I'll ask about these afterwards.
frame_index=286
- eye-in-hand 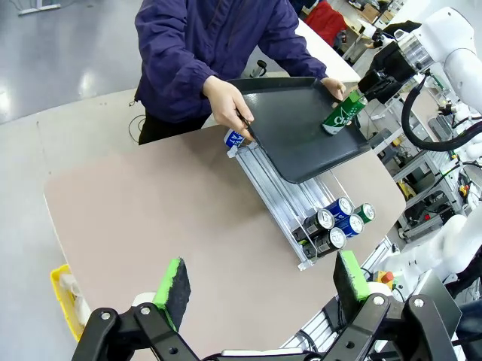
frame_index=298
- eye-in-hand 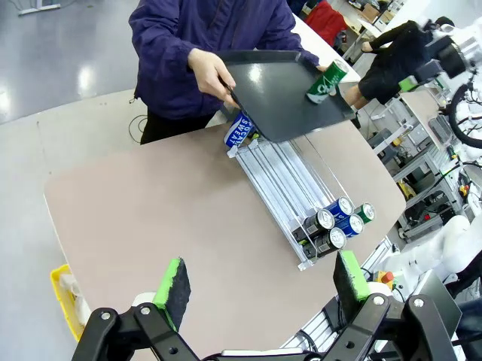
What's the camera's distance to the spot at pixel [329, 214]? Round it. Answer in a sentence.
The camera sees the spot at pixel [329, 214] at a depth of 2 ft.
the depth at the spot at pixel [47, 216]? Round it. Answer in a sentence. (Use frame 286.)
The z-distance from the camera to the spot at pixel [47, 216] is 4 ft.
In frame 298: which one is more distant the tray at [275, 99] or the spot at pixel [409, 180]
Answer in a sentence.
Of the two, the tray at [275, 99] and the spot at pixel [409, 180], the farther is the spot at pixel [409, 180].
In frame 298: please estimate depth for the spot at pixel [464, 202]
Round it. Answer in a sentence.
The camera is separated from the spot at pixel [464, 202] by 6 ft.
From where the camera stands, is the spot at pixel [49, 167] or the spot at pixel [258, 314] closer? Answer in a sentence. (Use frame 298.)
Looking at the spot at pixel [49, 167] and the spot at pixel [258, 314], what sits nearer the lens is the spot at pixel [258, 314].
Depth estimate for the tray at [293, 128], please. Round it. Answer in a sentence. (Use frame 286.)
Measured from the camera, the tray at [293, 128] is 2 ft away.
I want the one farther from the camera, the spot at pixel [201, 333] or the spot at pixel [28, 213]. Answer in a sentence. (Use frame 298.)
Looking at the spot at pixel [201, 333] and the spot at pixel [28, 213], the one further back is the spot at pixel [28, 213].
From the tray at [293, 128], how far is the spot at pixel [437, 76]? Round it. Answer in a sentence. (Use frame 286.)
The direct distance between the tray at [293, 128] and the spot at pixel [437, 76] works out to 12 ft.
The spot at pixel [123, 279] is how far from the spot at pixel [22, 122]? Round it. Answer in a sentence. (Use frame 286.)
The distance separating the spot at pixel [22, 122] and the spot at pixel [123, 279] is roughly 5 ft.
